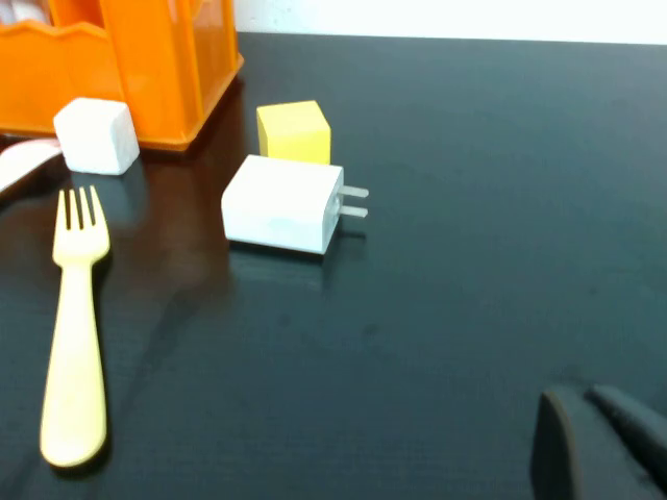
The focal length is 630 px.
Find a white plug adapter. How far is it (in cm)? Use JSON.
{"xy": [283, 203], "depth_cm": 30.5}
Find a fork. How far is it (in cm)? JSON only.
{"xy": [73, 434], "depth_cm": 23.4}
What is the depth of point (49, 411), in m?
0.241
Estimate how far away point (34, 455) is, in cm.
23.4
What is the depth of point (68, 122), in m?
0.357
